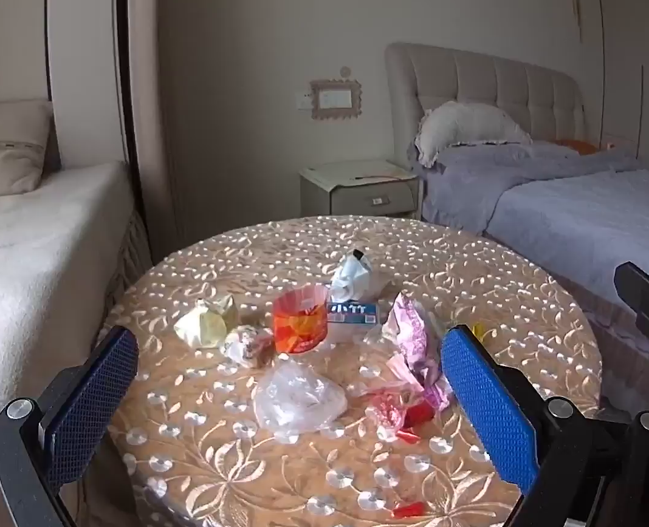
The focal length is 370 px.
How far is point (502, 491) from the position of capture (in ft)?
0.90

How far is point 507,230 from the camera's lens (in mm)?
1255

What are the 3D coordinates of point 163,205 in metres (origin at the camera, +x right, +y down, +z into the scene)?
(-0.521, -0.183, 1.121)

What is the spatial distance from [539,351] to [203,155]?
1.53m

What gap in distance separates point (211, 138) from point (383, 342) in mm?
1380

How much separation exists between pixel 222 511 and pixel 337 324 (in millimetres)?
273

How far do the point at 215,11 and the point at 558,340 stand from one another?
1671 millimetres

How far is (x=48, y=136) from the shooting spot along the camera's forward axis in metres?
0.95

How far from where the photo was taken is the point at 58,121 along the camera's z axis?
0.94m

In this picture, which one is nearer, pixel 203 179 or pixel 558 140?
pixel 203 179

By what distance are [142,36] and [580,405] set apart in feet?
4.30

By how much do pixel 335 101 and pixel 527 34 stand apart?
1611mm

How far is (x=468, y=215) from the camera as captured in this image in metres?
1.42

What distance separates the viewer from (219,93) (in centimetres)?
147.6

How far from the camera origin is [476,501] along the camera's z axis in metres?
0.27

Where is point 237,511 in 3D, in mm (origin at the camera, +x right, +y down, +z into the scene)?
(-69, 218, 267)

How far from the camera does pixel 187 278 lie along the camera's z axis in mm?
630

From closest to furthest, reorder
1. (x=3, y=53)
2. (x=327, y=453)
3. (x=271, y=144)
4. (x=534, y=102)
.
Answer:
(x=327, y=453) → (x=3, y=53) → (x=271, y=144) → (x=534, y=102)

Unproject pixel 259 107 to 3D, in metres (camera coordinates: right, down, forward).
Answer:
(-0.290, -0.707, 1.580)

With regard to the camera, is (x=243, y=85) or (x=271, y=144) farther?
(x=271, y=144)

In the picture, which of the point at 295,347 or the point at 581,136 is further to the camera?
the point at 581,136

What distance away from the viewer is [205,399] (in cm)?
38.8

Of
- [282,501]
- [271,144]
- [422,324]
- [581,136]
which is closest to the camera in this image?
[282,501]
